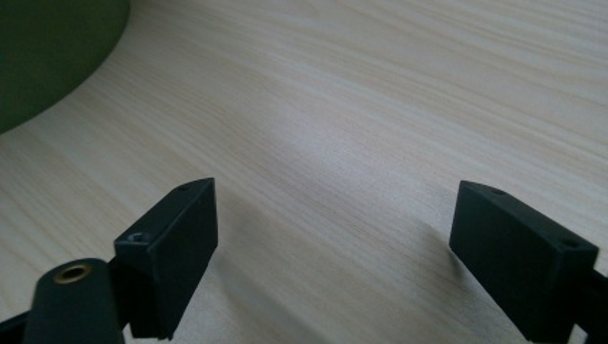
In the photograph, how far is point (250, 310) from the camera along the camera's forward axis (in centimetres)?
11.4

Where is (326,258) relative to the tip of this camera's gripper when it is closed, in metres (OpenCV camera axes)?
(0.000, 0.027, 0.008)

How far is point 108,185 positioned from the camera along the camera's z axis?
0.14m

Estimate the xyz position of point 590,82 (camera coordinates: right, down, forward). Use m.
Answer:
(0.135, -0.042, 0.146)

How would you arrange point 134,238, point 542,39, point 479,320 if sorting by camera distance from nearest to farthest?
point 134,238
point 479,320
point 542,39

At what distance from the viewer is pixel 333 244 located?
0.401 ft

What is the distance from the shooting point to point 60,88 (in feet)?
0.57

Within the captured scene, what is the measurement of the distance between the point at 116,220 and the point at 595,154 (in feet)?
0.67

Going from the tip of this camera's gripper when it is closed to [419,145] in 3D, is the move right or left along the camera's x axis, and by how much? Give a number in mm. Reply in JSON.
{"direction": "right", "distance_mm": 43}

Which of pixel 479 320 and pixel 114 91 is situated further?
pixel 114 91

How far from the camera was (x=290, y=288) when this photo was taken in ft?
0.38

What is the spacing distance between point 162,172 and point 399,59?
5.09 inches

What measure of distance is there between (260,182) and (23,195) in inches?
4.35

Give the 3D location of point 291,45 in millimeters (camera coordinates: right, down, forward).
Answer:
(-6, -70, 172)

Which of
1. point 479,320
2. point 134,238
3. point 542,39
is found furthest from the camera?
point 542,39

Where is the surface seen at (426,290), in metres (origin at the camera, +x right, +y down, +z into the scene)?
(0.045, 0.043, 0.112)

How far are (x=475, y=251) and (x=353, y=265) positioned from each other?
0.05 m

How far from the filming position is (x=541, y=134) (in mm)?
136

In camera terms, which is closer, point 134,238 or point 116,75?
point 134,238

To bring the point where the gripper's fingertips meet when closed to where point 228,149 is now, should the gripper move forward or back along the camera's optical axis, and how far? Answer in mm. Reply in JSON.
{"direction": "forward", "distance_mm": 32}

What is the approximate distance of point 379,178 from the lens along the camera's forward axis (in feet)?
0.44

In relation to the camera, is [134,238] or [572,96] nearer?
[134,238]

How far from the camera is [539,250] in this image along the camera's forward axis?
2.54 inches

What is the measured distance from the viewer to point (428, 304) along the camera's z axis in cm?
11.0

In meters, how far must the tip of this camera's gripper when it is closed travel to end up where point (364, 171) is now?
0.03

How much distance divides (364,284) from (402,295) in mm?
14

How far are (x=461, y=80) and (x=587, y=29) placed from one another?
2.98 inches
